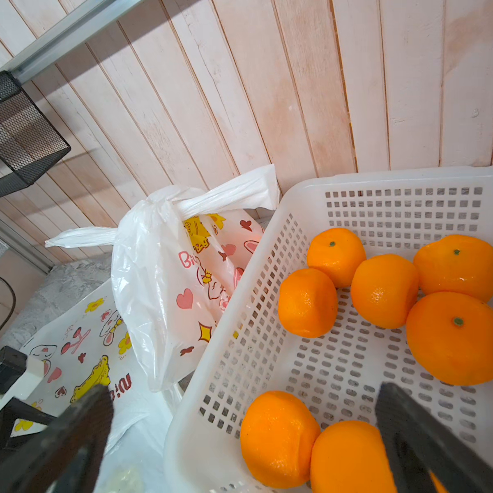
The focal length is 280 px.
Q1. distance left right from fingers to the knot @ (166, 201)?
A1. 10 cm to the left

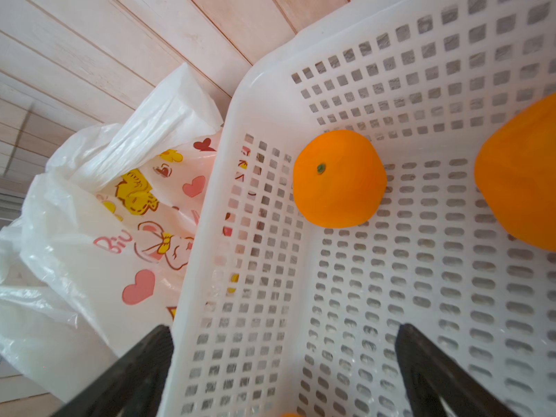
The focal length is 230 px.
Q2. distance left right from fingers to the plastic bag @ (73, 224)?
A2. 17 cm to the left

